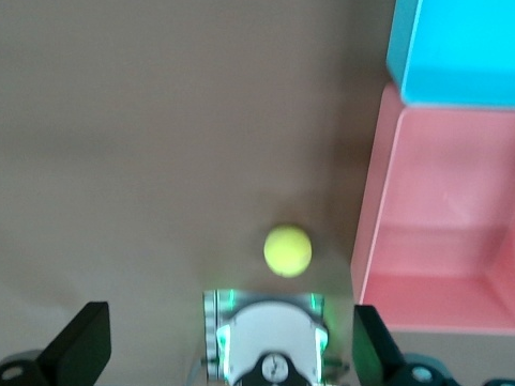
**how far sideways is the yellow-green tennis ball from the tool tip
In inches, please.**
It's 1.9 in right.

**Is the yellow-green tennis ball beyond where the jaws end up after a 7 in advance along their pointing direction?**
yes

